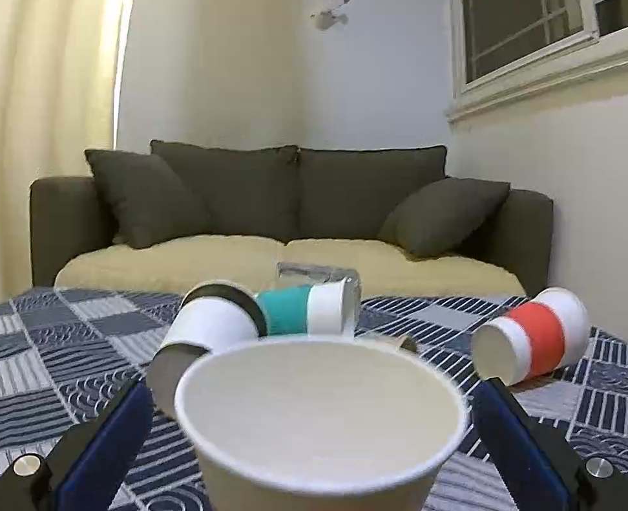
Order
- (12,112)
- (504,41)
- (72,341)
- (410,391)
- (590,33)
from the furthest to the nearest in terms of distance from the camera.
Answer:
(504,41) > (12,112) > (590,33) > (72,341) > (410,391)

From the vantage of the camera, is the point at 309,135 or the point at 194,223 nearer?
the point at 194,223

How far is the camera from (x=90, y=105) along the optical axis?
4.457ft

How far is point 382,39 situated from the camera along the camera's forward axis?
1453 millimetres

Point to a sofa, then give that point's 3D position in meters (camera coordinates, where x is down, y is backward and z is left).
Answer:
(287, 215), at (-0.139, -1.369, 0.090)

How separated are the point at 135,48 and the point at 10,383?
1.61 metres

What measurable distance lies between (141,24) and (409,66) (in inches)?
45.32

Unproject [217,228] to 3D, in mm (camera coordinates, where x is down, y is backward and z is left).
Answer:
(-90, -1301, 321)

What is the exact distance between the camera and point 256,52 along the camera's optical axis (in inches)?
56.53

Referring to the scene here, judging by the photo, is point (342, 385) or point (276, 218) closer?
point (342, 385)

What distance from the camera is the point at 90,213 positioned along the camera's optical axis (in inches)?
37.26

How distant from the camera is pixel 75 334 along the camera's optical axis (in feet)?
1.15

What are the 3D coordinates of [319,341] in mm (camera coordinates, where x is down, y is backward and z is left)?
(28, -127, -2)

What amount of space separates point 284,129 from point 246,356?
1.47 m

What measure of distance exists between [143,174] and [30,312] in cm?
73.5

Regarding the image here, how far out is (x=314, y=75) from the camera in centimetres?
146.4

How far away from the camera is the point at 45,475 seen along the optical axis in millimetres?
60

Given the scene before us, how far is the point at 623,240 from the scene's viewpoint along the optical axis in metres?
0.65
